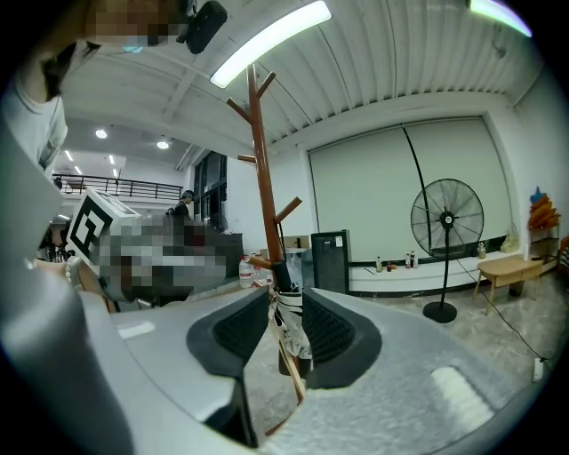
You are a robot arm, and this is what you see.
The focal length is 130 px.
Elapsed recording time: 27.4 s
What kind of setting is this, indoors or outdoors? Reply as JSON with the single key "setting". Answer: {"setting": "indoors"}
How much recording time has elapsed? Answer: The elapsed recording time is 27.4 s.
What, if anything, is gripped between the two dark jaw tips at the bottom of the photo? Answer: Nothing is clearly gripped between the jaw tips, which are apart.
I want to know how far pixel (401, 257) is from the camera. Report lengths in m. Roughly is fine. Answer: 1.5m
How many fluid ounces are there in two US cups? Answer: 16 fluid ounces
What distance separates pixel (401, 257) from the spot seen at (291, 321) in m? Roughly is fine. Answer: 2.0m
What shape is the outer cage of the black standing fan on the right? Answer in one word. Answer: Round
